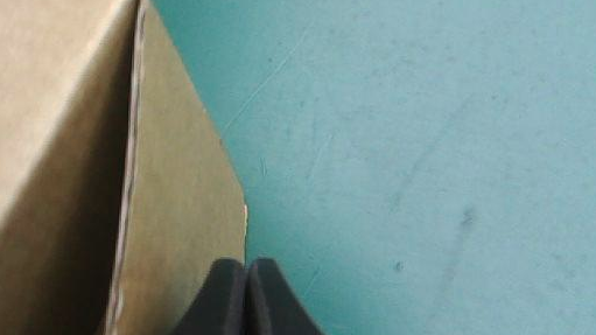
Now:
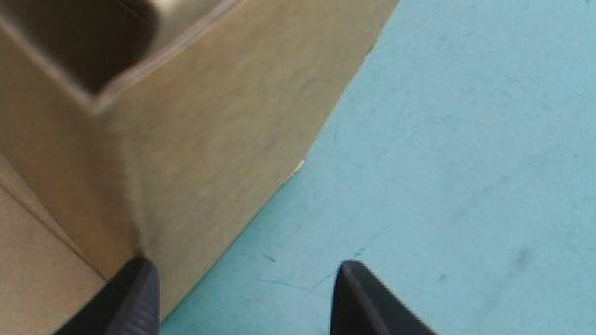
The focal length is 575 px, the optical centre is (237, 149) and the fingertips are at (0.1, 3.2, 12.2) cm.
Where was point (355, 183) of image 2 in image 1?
[294, 208]
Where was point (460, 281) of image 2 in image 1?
[415, 263]
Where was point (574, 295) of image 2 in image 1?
[527, 236]
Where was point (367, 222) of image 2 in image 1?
[316, 239]
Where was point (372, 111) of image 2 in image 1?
[288, 131]
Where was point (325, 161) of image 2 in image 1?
[262, 198]
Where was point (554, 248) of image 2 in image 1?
[496, 197]
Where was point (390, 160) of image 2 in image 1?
[318, 173]
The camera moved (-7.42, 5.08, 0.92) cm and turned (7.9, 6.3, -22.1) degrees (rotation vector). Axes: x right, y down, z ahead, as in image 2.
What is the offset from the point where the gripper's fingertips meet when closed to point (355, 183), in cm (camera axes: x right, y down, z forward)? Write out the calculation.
Match in image 1: (294, 208)
Lens distortion: small
With the camera's turn undone = (294, 208) rotated by (-7.9, -6.3, 22.1) degrees = (190, 293)
Shift in x = 190 − 355 = -165 px
Pixels from centre = 190 − 237 = -47 px
Depth = (focal length × move right − pixels from centre × move ahead) / shift = (575 × (-7.42) − (-47) × 0.92) / (-165) = (-4266.5 − (-43.24)) / (-165) = -4223.26 / (-165) = 25.6 cm
Right of the camera = (x − centre x) × depth / focal length = (355 − 237) × 25.6 / 575 = 5.3 cm
Down from the camera = (y − centre y) × depth / focal length = (183 − 149) × 25.6 / 575 = 1.5 cm
From the fingertips = (right, down, depth) − fingertips = (5.3, 1.5, 25.6) − (0.1, 3.2, 12.2) = (5.2, -1.7, 13.4) cm
Between the fingers? no
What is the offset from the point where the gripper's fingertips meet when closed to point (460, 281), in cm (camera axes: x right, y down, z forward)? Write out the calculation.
Match in image 1: (415, 263)
Lens distortion: small
With the camera's turn undone = (415, 263) rotated by (-7.9, -6.3, 22.1) degrees = (284, 392)
Shift in x = 284 − 460 = -176 px
Pixels from centre = 284 − 237 = 47 px
Depth = (focal length × move right − pixels from centre × move ahead) / shift = (575 × (-7.42) − 47 × 0.92) / (-176) = (-4266.5 − 43.24) / (-176) = -4309.74 / (-176) = 24.5 cm
Right of the camera = (x − centre x) × depth / focal length = (460 − 237) × 24.5 / 575 = 9.5 cm
Down from the camera = (y − centre y) × depth / focal length = (281 − 149) × 24.5 / 575 = 5.6 cm
From the fingertips = (right, down, depth) − fingertips = (9.5, 5.6, 24.5) − (0.1, 3.2, 12.2) = (9.4, 2.4, 12.3) cm
Between the fingers? no
